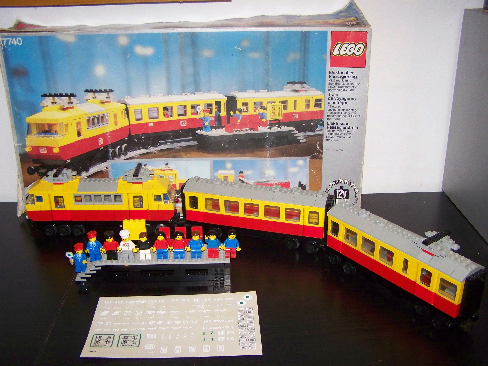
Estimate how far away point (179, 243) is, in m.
0.75
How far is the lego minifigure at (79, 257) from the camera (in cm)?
76.5
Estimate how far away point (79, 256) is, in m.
0.76
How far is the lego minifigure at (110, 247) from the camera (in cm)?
75.7
